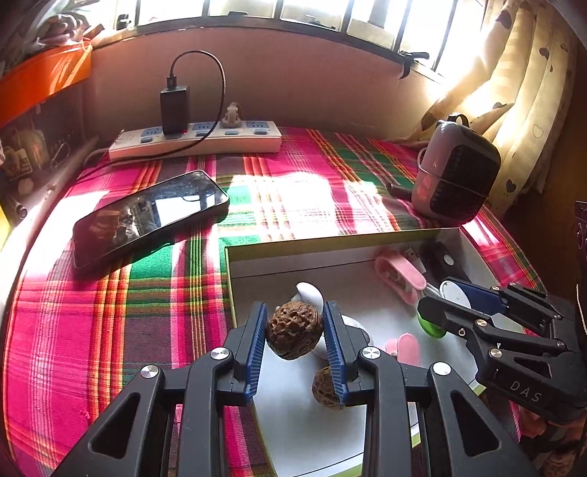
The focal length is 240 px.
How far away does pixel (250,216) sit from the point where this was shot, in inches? 8.7in
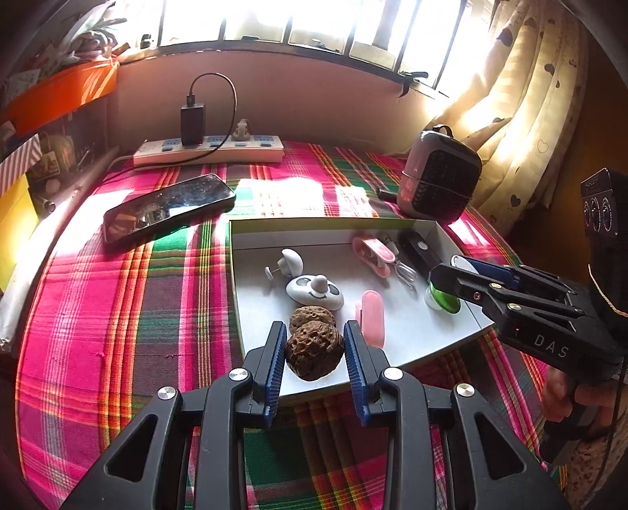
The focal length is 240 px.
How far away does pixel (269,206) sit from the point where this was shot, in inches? 10.9in
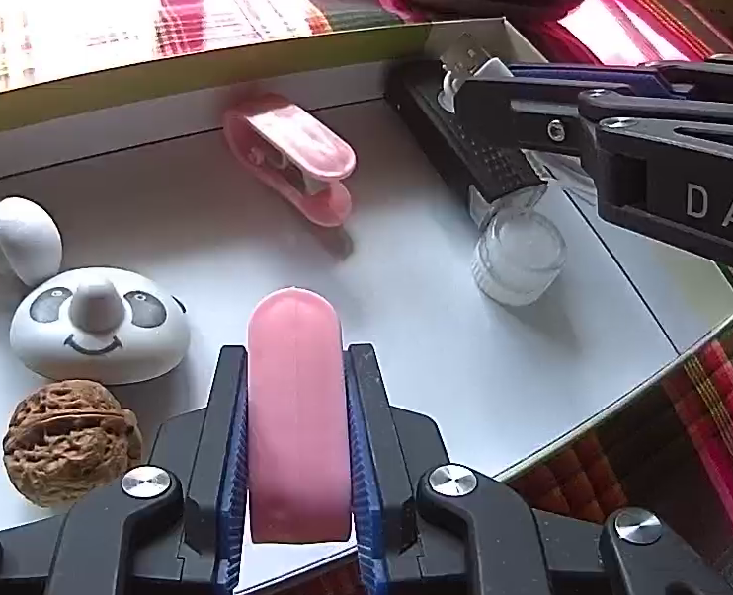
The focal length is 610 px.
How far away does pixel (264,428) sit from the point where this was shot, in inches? 4.1in
